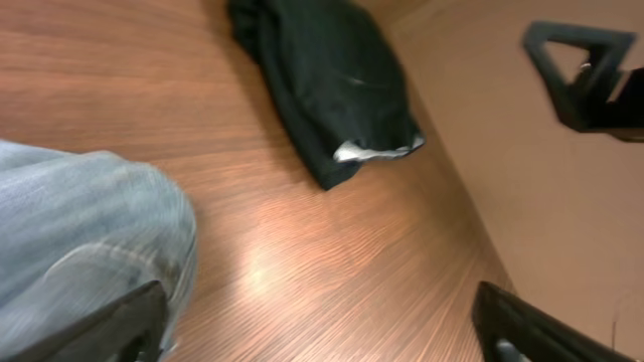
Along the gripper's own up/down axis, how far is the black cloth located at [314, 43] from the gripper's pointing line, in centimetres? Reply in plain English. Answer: 5 centimeters up in the wrist view.
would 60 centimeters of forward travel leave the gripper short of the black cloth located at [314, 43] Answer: no
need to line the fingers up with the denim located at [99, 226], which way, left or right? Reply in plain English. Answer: Left!
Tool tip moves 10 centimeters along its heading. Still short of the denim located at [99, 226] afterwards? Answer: no
